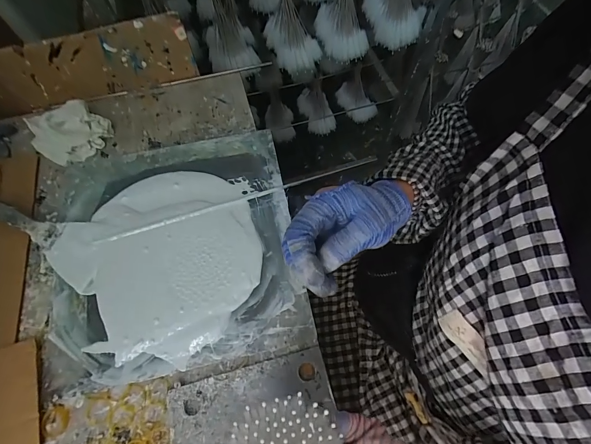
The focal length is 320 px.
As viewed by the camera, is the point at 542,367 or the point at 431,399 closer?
the point at 542,367

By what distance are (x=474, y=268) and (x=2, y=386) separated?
0.528m

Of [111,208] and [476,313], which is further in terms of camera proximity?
[111,208]

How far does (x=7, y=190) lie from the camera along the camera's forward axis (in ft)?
1.580

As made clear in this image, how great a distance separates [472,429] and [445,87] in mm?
1337

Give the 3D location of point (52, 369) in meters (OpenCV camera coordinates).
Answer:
(-0.297, 0.181, 0.388)

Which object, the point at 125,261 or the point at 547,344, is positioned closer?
the point at 547,344

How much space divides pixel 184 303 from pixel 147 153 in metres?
0.260

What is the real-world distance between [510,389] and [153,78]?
0.649 metres

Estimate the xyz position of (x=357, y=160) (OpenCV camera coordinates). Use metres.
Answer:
(0.249, -0.246, 1.268)

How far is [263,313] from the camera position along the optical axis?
0.420m

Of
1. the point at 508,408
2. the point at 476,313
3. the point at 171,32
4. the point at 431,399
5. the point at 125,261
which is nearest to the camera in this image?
the point at 508,408

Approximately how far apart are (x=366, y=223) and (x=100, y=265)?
14.64 inches

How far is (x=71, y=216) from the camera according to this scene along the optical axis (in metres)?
0.478

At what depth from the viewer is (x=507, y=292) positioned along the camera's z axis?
0.219m

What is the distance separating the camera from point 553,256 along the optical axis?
8.13 inches

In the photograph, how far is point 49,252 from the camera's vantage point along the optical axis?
439 mm

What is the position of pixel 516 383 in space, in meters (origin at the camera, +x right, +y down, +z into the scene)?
(0.148, 0.109, 0.213)

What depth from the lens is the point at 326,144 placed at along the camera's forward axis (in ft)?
4.384

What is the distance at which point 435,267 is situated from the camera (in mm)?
321

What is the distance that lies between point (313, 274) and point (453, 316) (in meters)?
0.137

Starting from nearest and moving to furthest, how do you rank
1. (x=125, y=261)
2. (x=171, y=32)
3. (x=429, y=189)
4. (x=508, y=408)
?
(x=508, y=408), (x=429, y=189), (x=125, y=261), (x=171, y=32)

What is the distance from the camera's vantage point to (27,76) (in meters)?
0.513
